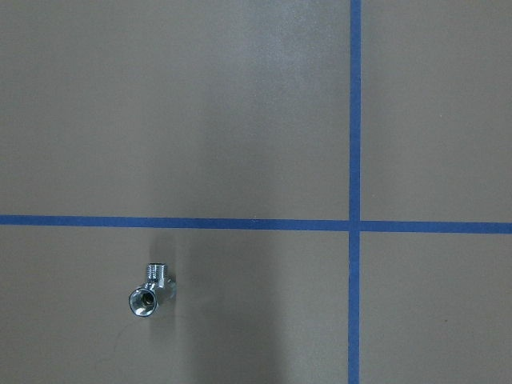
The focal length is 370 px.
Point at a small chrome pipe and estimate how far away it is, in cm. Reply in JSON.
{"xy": [150, 295], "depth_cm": 32.5}
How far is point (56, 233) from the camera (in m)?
0.376
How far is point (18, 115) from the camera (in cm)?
38.5
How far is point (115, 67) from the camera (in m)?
0.379
